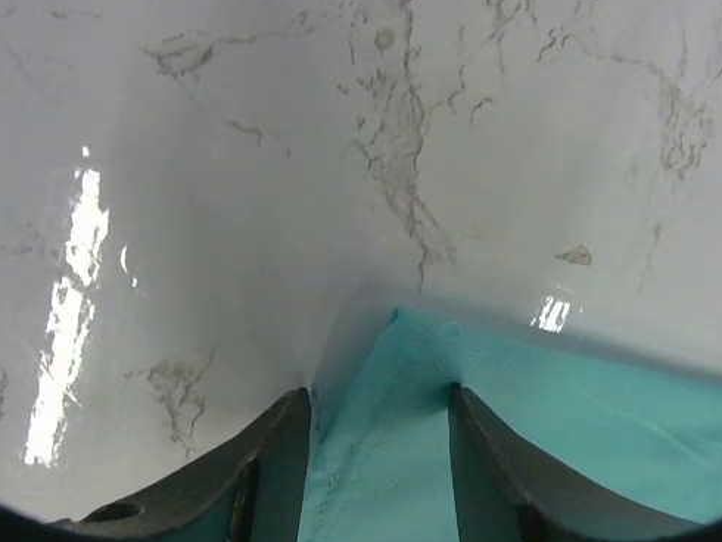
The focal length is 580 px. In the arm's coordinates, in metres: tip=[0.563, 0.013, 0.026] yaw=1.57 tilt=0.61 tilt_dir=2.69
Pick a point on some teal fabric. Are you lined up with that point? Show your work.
Teal fabric: at (703, 449)
Going straight down, the gripper lands at: (370, 389)
Error right in the picture ≈ 0.125 m
Error up in the picture ≈ -0.044 m
Picture right, in the arm's axes = (cos(yaw), sin(yaw)) = (cos(1.57), sin(1.57)) = (0.001, 1.000)
Picture up, in the arm's axes = (-sin(yaw), cos(yaw)) = (-1.000, 0.001)
Move = error right · picture right + error up · picture up = 0.125 · (0.001, 1.000) + (-0.044) · (-1.000, 0.001) = (0.044, 0.125) m
New position = tip + move = (0.563, 0.013) + (0.044, 0.125) = (0.607, 0.138) m
Length of the move = √(0.044² + 0.125²) = 0.133 m
Lined up (within 0.02 m)? 0.133 ≥ 0.02, so no
